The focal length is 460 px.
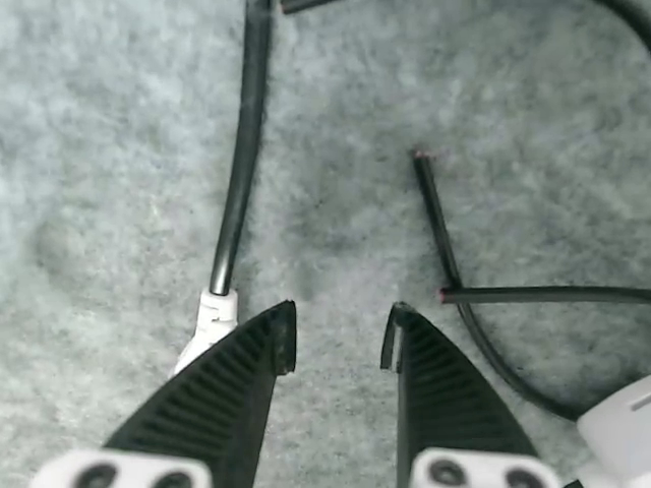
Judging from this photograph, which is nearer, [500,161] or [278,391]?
[500,161]

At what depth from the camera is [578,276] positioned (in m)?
0.13

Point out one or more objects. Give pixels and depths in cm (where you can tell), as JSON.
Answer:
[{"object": "black cord", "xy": [242, 153]}, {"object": "white plug", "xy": [209, 327], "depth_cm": 13.6}]

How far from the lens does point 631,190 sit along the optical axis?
115mm

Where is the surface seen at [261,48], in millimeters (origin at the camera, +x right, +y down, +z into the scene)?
(-13, -42, 103)

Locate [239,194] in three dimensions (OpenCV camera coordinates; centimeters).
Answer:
(-2.1, -1.1, 11.8)

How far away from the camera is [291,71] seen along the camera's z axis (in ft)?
0.35

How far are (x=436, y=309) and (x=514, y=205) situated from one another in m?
0.04

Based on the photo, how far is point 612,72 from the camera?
103mm

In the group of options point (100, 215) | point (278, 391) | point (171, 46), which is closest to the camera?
point (171, 46)

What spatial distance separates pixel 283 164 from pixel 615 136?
80 mm

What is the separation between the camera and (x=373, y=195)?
11.9cm

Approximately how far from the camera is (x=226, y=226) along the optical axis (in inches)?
4.85

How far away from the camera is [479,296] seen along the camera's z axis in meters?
0.13

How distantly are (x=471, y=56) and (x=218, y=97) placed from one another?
5.8 cm

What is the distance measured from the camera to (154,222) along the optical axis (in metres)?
0.12

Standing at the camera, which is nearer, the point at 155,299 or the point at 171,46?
the point at 171,46

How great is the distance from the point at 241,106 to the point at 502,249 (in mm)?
77
